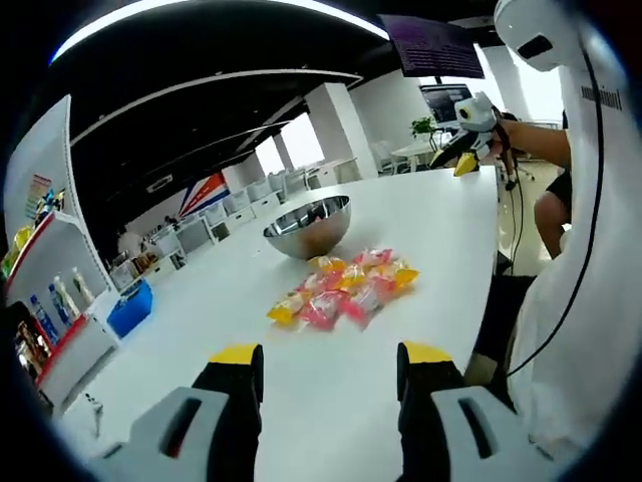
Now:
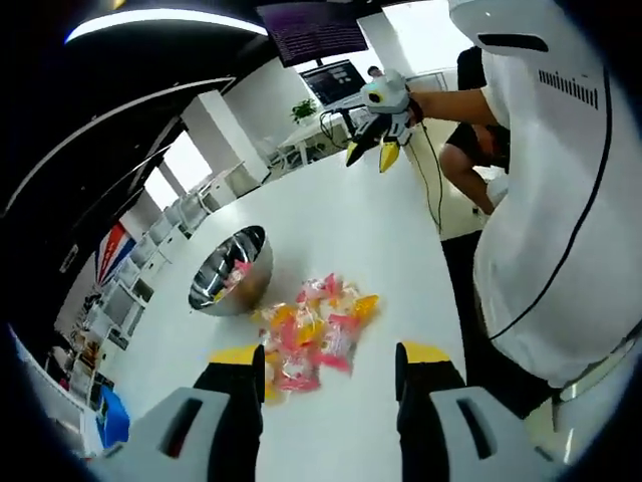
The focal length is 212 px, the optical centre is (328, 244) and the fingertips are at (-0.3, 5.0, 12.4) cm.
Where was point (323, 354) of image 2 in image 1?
[350, 303]
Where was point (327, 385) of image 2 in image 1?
[340, 330]
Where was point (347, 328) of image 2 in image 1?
[380, 287]
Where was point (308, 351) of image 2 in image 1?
[339, 298]
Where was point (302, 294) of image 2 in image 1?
[359, 257]
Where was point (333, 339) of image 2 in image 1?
[363, 292]
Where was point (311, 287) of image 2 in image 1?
[369, 253]
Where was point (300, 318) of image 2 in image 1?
[347, 271]
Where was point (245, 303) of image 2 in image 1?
[310, 250]
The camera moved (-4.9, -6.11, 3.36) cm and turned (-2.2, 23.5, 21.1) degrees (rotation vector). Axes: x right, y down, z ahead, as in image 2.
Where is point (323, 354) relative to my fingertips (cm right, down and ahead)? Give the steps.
In image 1: (350, 303)
Lens distortion: too large to triangulate
Estimated depth ≈ 22.2 cm
Right of the camera ≈ -0.6 cm
Down from the camera ≈ 12.8 cm
Offset = (right, down, depth) - fingertips = (-0.6, 12.8, 22.2) - (-0.3, 5.0, 12.4) = (-0.3, 7.8, 9.8) cm
Between the fingers? no
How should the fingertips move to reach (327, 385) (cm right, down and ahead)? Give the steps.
In image 1: (340, 330)
Lens distortion: too large to triangulate
Estimated depth ≈ 20.9 cm
Right of the camera ≈ -0.2 cm
Down from the camera ≈ 16.5 cm
Offset = (right, down, depth) - fingertips = (-0.2, 16.5, 20.9) - (-0.3, 5.0, 12.4) = (0.1, 11.5, 8.5) cm
Between the fingers? no
